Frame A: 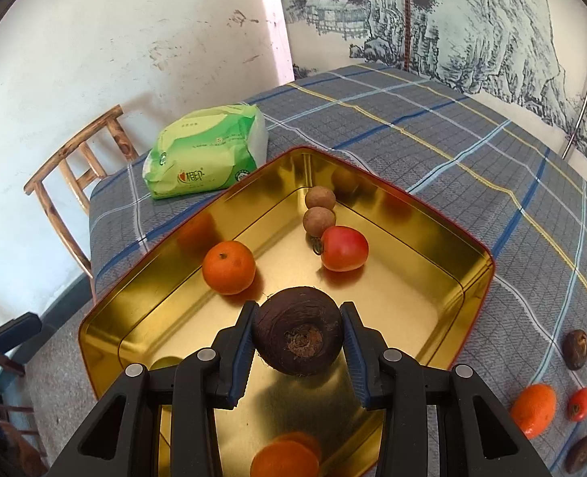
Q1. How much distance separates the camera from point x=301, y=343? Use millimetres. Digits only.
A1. 98

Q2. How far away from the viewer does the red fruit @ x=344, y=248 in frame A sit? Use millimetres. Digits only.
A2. 159

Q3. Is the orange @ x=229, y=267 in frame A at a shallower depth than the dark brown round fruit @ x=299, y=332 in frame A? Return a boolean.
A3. False

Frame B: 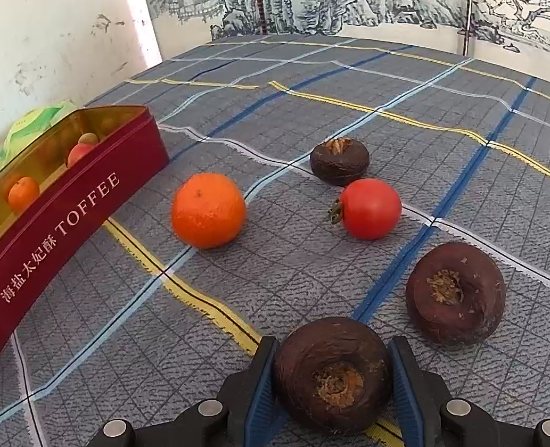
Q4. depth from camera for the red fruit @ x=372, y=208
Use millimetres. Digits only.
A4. 148

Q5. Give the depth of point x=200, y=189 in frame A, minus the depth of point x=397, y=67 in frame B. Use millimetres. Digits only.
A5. -128

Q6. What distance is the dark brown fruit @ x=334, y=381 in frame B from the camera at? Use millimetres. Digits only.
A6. 93

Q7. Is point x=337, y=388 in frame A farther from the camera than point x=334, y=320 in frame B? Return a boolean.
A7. True

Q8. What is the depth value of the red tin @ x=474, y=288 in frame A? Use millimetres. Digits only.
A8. 128

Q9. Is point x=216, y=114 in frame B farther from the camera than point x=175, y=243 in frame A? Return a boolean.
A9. True

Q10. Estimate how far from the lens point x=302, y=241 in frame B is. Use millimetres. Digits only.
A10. 170

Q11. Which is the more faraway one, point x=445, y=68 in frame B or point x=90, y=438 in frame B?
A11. point x=445, y=68 in frame B

